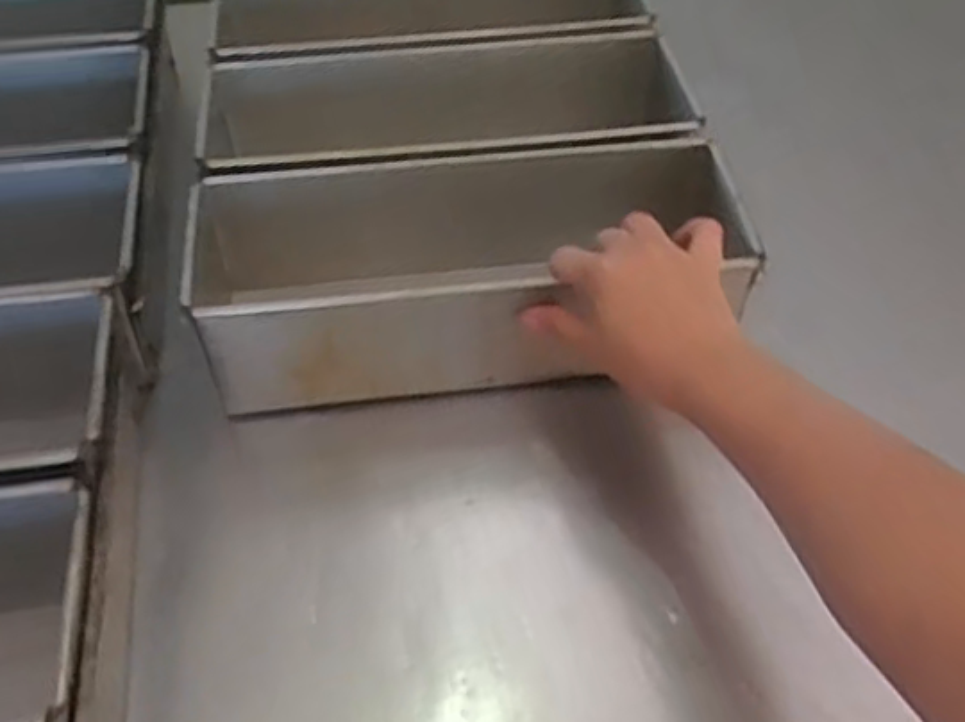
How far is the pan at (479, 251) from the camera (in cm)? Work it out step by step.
Edge pixels: (183, 298), (762, 251)
Real size ≈ 34.9 cm
Size in pixels = sqrt((762 - 183)^2 + (298 - 251)^2) = 581 px
Focal length ≈ 1000 px
Distance from the camera = focal length * real size / size in pixels = 1000 * 34.9 / 581 = 60.1 cm
